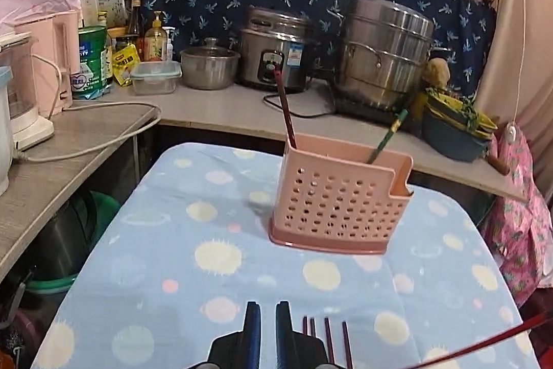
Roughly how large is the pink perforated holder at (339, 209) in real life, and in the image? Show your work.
Actual size ≈ 15.9 cm
Opposite edges: (332, 252), (353, 142)
Size in pixels = √((353 − 332)² + (252 − 142)²) = 112 px
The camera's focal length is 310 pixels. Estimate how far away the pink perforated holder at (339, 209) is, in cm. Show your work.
Depth = focal length × actual size / size in pixels = 310 × 15.9 / 112 = 44.0 cm
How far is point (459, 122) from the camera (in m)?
0.691
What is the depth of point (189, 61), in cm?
80.9
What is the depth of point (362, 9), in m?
0.686
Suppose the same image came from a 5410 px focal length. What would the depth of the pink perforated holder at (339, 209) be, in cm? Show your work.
Depth = focal length × actual size / size in pixels = 5410 × 15.9 / 112 = 768.0 cm
